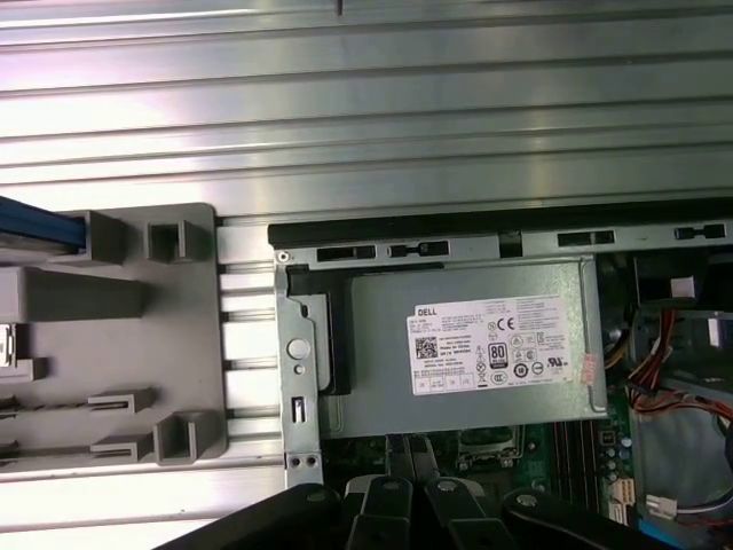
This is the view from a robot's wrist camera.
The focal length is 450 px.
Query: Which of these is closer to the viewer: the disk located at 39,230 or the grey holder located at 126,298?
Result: the disk
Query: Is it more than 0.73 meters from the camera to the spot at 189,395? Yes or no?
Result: no
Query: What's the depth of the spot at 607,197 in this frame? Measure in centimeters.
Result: 37.8 centimeters
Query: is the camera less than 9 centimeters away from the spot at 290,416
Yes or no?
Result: no
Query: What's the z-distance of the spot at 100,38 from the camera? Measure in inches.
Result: 15.0 inches
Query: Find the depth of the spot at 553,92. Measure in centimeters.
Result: 38.2 centimeters
